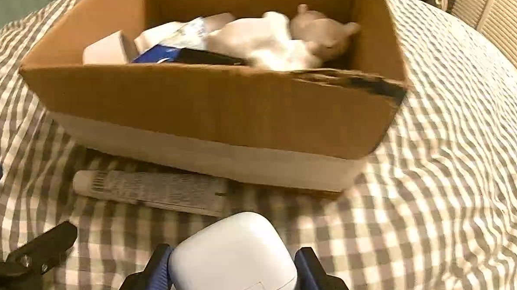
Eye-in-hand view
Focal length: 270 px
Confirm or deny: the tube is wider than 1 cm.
yes

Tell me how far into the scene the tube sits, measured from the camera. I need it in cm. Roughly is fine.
approx. 18 cm

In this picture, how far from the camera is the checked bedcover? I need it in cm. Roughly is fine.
approx. 16 cm

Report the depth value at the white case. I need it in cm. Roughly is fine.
approx. 10 cm

